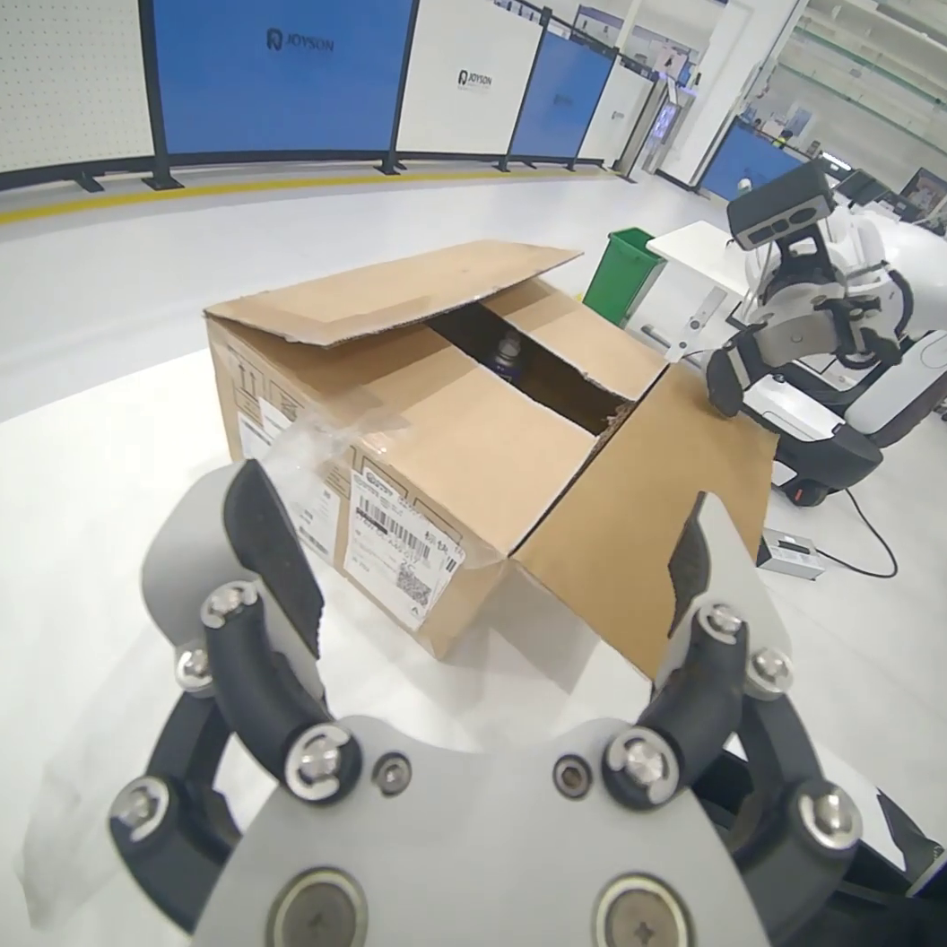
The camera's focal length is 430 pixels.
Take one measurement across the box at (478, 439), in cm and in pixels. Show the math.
Actual size ≈ 32.0 cm
Endpoints: (348, 579), (596, 315)
Apparent size = √((596 - 348)² + (579 - 315)²) = 362 px
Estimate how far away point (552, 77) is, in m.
3.47
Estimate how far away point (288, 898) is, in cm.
5.0
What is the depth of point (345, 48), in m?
2.12
